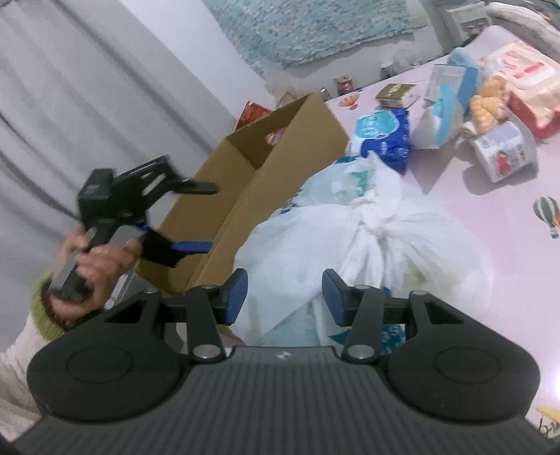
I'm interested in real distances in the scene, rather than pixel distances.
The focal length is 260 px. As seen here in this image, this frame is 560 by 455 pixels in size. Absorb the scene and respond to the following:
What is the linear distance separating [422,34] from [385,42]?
28.6 cm

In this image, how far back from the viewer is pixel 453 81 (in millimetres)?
291

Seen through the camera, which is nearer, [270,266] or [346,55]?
[270,266]

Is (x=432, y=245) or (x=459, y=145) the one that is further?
(x=459, y=145)

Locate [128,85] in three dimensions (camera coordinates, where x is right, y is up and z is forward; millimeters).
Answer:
(-1099, 950, 1439)

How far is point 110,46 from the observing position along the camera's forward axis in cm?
128.0

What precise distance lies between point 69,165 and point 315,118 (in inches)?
57.98

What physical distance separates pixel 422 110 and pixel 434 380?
45.9 centimetres

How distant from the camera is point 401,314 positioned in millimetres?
84

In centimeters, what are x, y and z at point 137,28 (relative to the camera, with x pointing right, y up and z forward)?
(-102.8, 134.2, 125.1)

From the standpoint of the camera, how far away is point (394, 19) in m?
1.29

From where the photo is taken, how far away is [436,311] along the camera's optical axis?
7.6cm

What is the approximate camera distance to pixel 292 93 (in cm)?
205.5

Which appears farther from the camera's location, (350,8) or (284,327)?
(350,8)

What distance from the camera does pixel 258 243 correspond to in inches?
9.58

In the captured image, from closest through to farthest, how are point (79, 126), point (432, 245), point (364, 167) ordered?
point (432, 245) → point (364, 167) → point (79, 126)

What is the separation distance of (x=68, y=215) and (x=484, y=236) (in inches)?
62.71

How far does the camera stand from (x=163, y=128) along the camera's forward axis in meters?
1.65

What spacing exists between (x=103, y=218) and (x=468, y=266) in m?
0.39

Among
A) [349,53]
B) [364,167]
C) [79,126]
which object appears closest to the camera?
[364,167]

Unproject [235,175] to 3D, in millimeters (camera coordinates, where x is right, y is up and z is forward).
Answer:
(-122, 111, 639)

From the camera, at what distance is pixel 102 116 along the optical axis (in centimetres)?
129.5

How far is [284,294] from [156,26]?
2.04 metres
